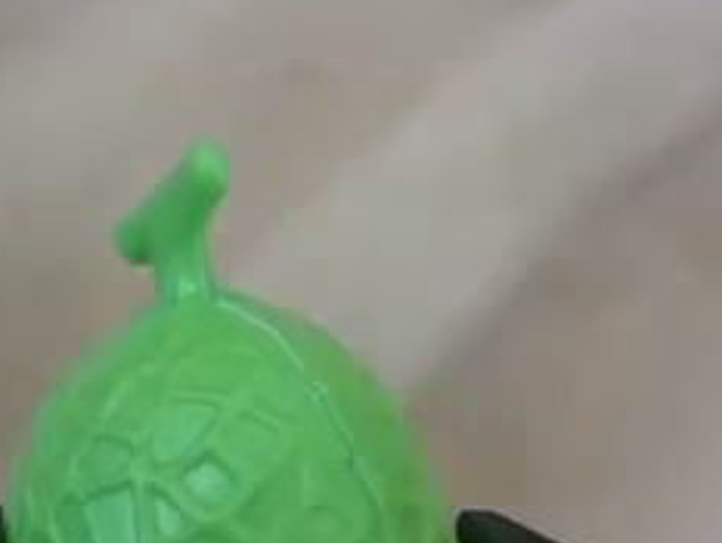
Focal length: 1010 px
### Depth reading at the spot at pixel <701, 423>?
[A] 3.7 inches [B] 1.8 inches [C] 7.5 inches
C

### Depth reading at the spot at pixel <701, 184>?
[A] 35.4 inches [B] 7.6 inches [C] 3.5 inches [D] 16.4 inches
B

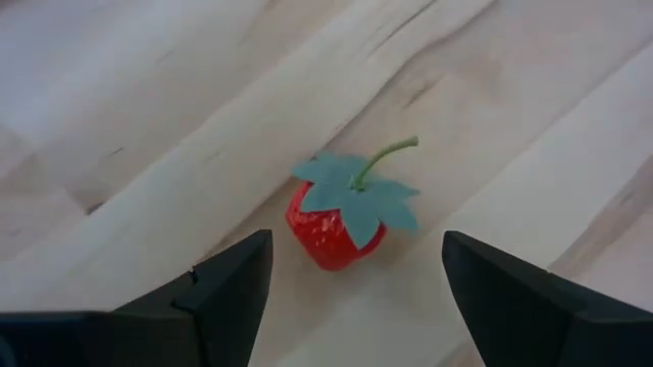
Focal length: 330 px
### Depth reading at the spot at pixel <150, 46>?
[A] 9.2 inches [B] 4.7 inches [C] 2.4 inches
B

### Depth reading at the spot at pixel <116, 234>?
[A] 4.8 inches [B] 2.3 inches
A

